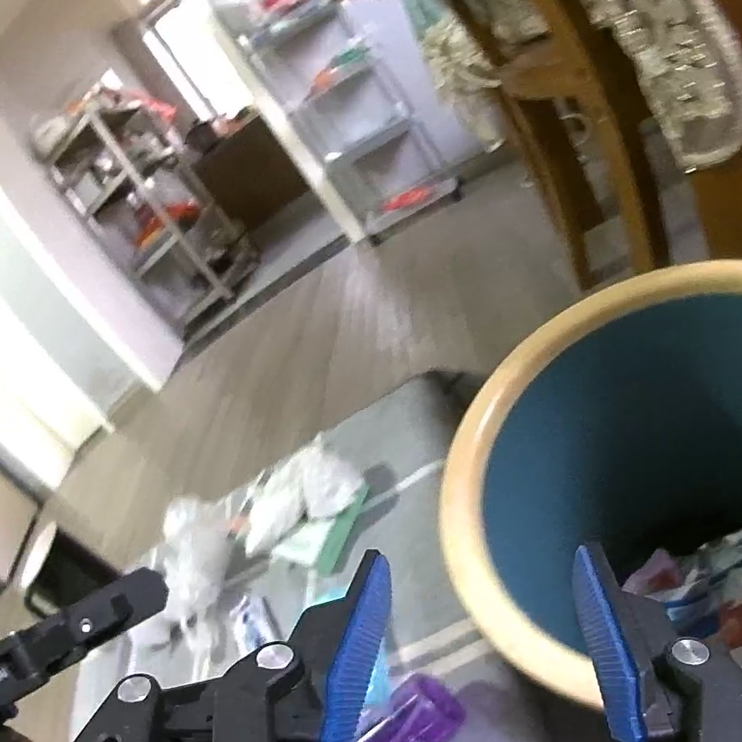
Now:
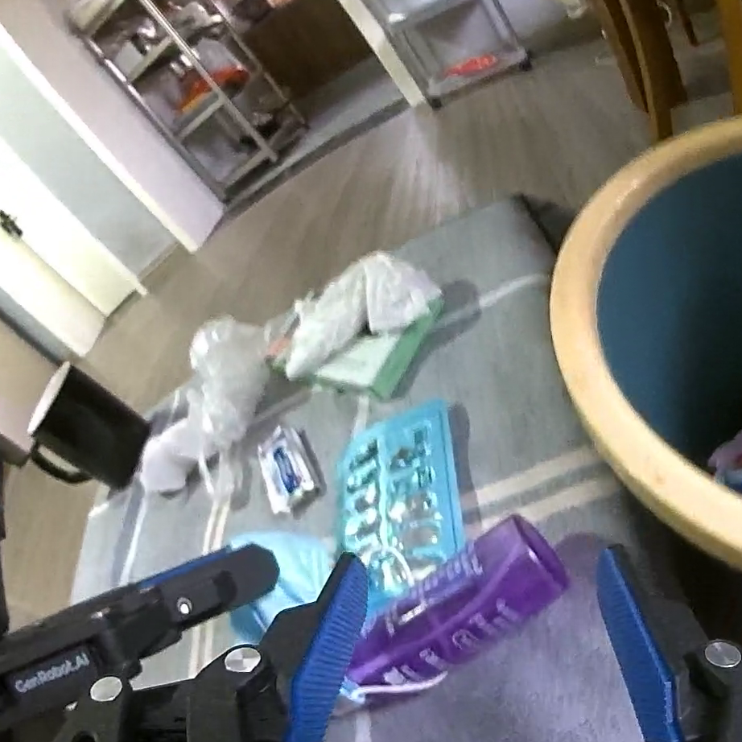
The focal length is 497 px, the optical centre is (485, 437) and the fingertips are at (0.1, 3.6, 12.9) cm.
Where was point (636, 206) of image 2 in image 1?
[517, 393]
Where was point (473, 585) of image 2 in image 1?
[390, 726]
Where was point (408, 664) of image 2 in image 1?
out of view
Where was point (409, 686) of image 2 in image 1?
out of view
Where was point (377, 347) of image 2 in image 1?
[317, 530]
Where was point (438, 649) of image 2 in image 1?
out of view
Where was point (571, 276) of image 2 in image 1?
[457, 474]
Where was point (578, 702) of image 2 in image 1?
out of view
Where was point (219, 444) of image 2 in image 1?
[196, 608]
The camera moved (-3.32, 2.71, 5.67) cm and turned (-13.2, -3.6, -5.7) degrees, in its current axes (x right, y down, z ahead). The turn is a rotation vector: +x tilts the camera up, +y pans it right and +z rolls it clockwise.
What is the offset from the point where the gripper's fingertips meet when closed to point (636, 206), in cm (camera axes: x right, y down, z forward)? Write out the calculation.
Same point in image 1: (517, 393)
Lens distortion: too large to triangulate
Estimated depth: about 22.3 cm
Right of the camera: about 7.6 cm
Down from the camera: about -11.7 cm
From the fingertips = (right, down, depth) - fingertips = (7.6, -11.7, 22.3) - (0.1, 3.6, 12.9) = (7.5, -15.3, 9.4) cm
Between the fingers? no
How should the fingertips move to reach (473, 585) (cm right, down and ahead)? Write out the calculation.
Same point in image 1: (390, 726)
Lens distortion: too large to triangulate
Estimated depth: about 14.7 cm
Right of the camera = (x - centre x) * depth / focal length = (473 - 485) * 14.7 / 497 = -0.4 cm
Down from the camera = (y - centre y) * depth / focal length = (585 - 437) * 14.7 / 497 = 4.4 cm
From the fingertips = (right, down, depth) - fingertips = (-0.4, 4.4, 14.7) - (0.1, 3.6, 12.9) = (-0.5, 0.8, 1.8) cm
Between the fingers? maybe
